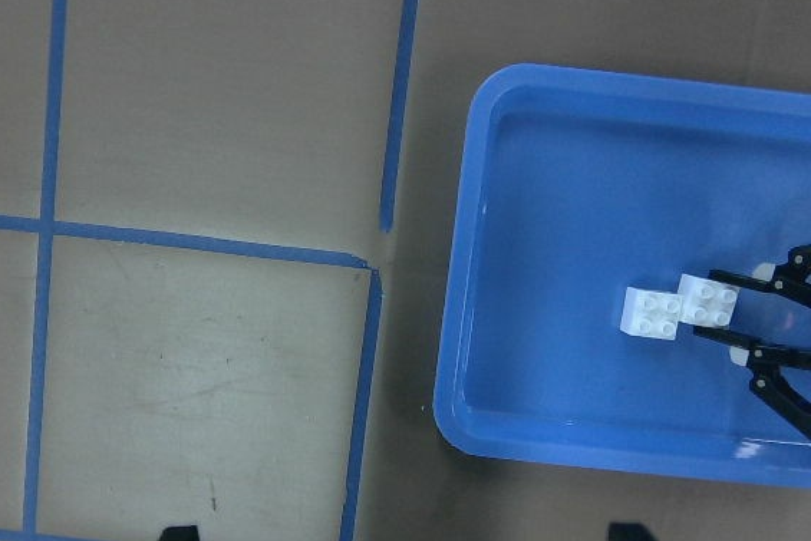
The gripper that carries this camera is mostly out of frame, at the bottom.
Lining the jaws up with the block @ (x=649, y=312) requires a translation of 7.5 inches to the right and 0.5 inches up.
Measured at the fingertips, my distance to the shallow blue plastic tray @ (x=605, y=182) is 14.7 inches.
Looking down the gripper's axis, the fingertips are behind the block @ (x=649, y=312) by 11.9 inches.
